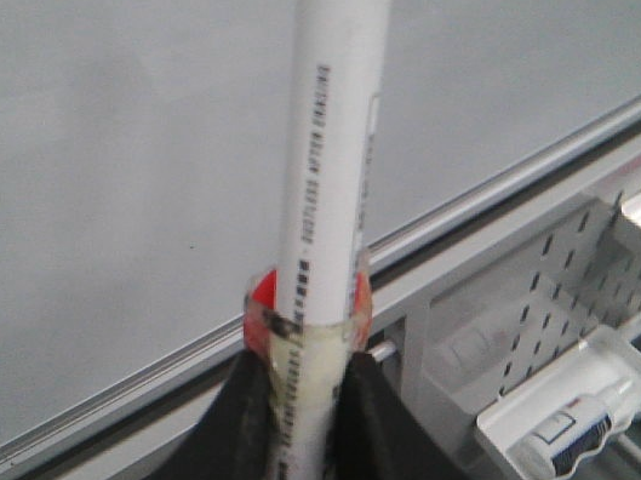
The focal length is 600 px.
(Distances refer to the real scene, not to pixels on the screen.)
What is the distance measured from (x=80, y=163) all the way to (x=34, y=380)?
94mm

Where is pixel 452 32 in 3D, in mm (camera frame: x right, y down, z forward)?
(54, -85, 245)

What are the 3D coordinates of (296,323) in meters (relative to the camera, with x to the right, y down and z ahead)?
(-0.004, 0.015, 0.107)

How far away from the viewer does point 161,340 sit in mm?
254

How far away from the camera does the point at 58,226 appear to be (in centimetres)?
19.2

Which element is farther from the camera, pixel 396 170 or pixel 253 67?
pixel 396 170

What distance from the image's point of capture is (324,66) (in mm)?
93

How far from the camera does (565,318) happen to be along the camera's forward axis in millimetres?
585

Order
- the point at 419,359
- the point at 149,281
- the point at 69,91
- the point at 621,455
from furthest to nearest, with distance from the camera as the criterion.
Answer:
1. the point at 621,455
2. the point at 419,359
3. the point at 149,281
4. the point at 69,91

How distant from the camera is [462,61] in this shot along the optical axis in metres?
0.259

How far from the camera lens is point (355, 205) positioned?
0.102 m

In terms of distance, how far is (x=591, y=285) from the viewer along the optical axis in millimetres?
572

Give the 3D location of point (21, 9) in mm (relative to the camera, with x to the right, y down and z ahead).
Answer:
(-76, -58, 150)

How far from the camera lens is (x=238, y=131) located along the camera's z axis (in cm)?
21.1

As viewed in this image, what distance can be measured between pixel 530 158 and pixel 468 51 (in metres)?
0.108

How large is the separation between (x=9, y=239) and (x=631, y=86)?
0.347 meters

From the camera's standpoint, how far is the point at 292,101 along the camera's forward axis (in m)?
0.098

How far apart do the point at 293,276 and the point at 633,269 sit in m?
0.611

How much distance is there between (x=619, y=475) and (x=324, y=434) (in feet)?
3.628

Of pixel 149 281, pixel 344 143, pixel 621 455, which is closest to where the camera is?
pixel 344 143

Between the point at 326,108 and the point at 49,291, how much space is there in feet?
0.494

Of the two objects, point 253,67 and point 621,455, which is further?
point 621,455

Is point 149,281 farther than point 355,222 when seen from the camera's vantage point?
Yes
